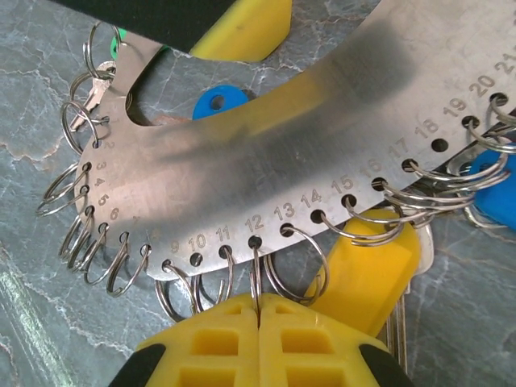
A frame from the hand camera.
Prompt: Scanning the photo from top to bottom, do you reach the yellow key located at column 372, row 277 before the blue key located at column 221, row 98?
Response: no

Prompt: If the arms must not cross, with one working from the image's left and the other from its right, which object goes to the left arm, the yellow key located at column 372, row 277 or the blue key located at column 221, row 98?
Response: the blue key

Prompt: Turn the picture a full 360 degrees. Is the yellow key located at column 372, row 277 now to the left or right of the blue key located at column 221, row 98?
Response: right

